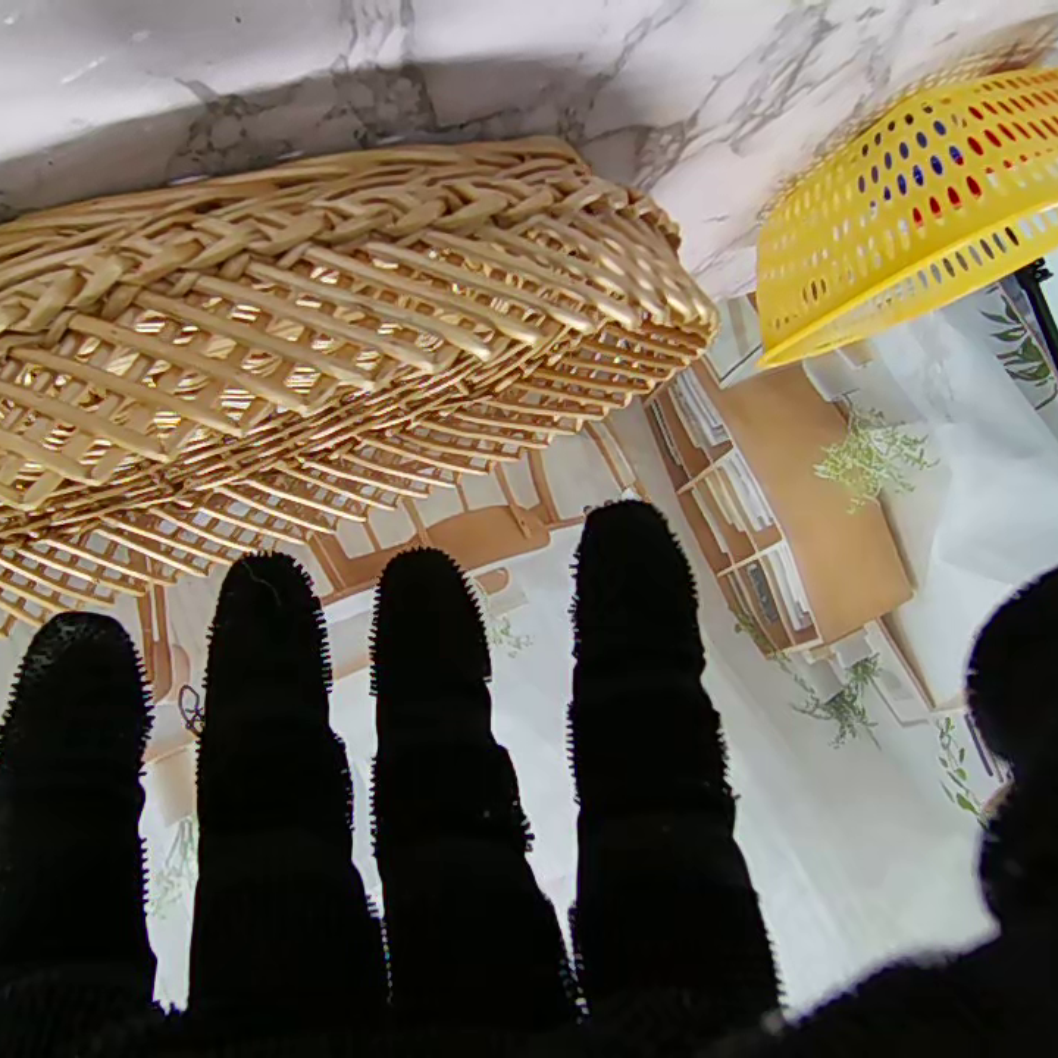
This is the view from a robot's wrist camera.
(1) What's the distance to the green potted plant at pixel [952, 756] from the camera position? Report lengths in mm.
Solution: 1009
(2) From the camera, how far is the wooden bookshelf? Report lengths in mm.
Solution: 1000
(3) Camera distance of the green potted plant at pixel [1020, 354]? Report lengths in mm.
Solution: 1140
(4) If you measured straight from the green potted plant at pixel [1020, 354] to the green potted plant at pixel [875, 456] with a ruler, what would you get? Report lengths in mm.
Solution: 312
